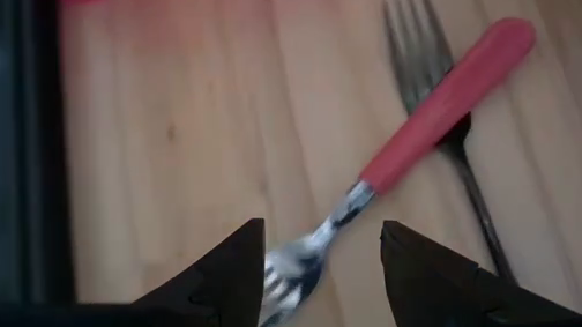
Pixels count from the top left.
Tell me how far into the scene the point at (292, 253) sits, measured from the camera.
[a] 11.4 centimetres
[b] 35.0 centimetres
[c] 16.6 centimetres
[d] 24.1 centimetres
[c]
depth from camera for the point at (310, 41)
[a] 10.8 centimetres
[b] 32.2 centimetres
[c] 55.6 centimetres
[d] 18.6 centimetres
[d]
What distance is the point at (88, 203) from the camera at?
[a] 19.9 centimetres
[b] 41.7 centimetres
[a]
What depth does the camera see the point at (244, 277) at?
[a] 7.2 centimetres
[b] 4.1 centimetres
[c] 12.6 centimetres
[a]
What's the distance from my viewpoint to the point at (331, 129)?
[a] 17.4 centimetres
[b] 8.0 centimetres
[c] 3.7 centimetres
[a]
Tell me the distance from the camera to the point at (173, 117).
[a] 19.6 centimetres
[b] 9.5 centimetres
[a]
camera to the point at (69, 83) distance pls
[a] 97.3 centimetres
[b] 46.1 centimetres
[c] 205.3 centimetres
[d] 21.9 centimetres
[d]
